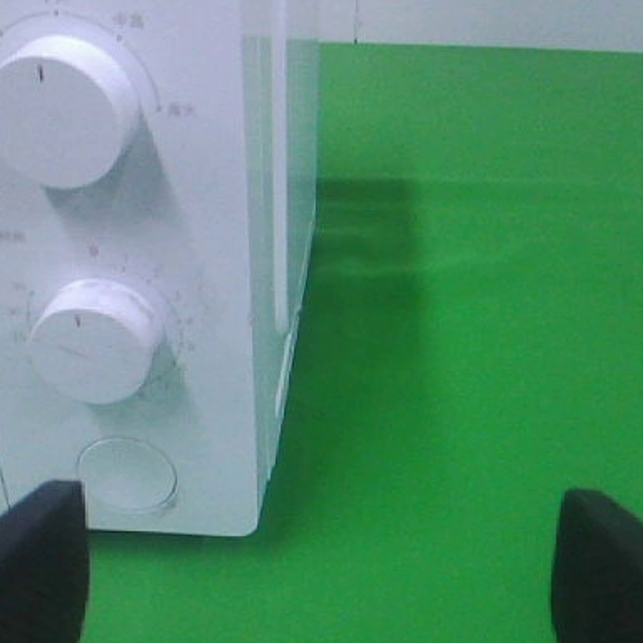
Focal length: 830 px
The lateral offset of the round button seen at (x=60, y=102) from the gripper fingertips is 6.5 cm left.
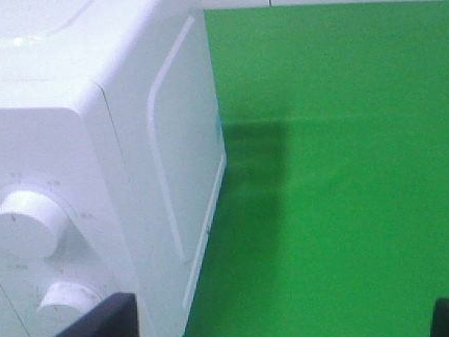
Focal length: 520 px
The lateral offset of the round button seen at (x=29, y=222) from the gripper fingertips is 13.6 cm left.
